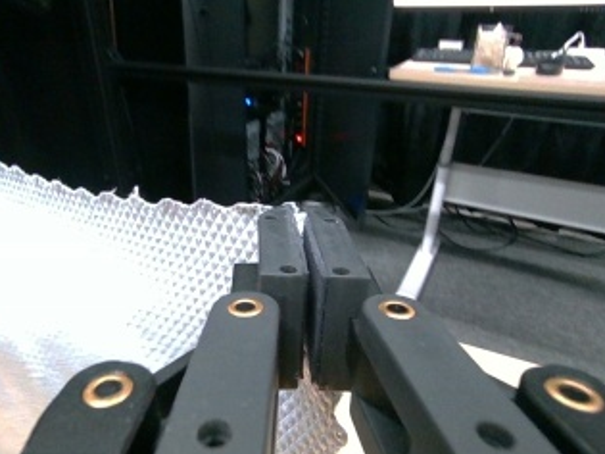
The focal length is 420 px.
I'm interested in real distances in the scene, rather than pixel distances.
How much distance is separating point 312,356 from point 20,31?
55.62 inches

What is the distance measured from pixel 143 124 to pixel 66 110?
0.258 m

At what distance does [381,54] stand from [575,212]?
79.8cm

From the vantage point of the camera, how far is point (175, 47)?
1.350 meters

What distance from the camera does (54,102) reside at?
1.229m

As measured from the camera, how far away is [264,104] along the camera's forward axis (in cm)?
176.5

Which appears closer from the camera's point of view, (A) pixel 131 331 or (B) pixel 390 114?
(A) pixel 131 331

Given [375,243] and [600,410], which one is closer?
[600,410]

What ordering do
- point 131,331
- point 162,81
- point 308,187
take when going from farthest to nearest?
point 308,187
point 162,81
point 131,331

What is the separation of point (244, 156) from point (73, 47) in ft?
2.144

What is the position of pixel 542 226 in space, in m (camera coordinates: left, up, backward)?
(-0.985, 0.004, -1.820)

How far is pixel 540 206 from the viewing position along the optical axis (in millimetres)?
1450

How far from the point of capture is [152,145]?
1487 millimetres

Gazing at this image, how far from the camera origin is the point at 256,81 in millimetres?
1064

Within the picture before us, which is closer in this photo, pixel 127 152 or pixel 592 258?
pixel 127 152

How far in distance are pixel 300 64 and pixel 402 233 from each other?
0.893 meters

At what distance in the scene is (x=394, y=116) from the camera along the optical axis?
1.847 m

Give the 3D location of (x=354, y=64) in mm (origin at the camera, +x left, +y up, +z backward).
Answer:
(-184, 590, -1543)

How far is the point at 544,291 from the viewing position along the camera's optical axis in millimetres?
1506

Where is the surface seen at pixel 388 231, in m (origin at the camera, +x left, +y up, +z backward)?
(-0.364, -0.021, -1.835)

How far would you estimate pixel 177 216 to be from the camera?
0.551ft

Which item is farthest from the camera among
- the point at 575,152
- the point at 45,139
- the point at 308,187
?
the point at 308,187

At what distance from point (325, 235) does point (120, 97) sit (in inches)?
57.73
